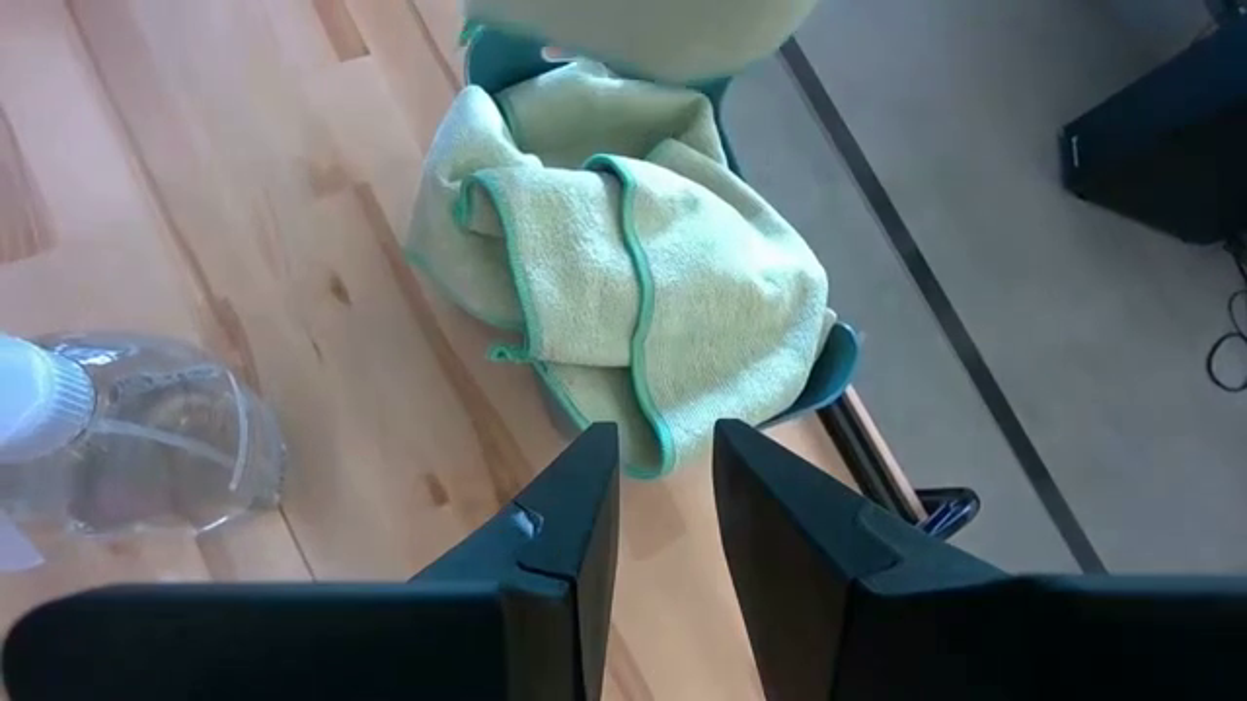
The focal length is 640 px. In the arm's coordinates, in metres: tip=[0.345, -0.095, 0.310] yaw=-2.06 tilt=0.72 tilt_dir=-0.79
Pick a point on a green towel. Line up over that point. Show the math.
Green towel: pixel (595, 236)
Where the gripper would land: (513, 531)
Offset right in the picture ≈ 0.015 m
Offset up in the picture ≈ 0.123 m
Picture right, in the arm's axes = (cos(yaw), sin(yaw)) = (cos(-2.06), sin(-2.06)) = (-0.470, -0.883)
Picture up, in the arm's axes = (-sin(yaw), cos(yaw)) = (0.883, -0.470)
Move = offset right * picture right + offset up * picture up = 0.015 * (-0.470, -0.883) + 0.123 * (0.883, -0.470) = (0.102, -0.071) m
Target = tip + move = (0.345, -0.095) + (0.102, -0.071) = (0.447, -0.166) m
Distance to move = sqrt(0.102^2 + (-0.071)^2) = 0.124 m
Already lined up (within 0.02 m)? 0.124 >= 0.02, so no
